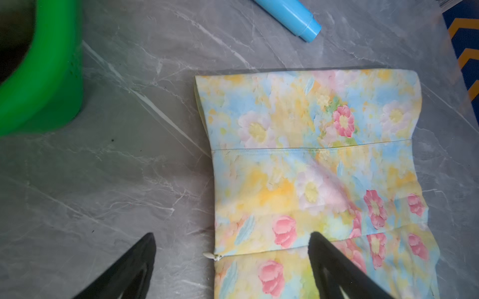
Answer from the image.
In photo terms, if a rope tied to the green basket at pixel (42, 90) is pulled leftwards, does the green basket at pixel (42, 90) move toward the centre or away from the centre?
away from the centre

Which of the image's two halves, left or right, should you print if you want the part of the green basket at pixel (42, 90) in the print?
left

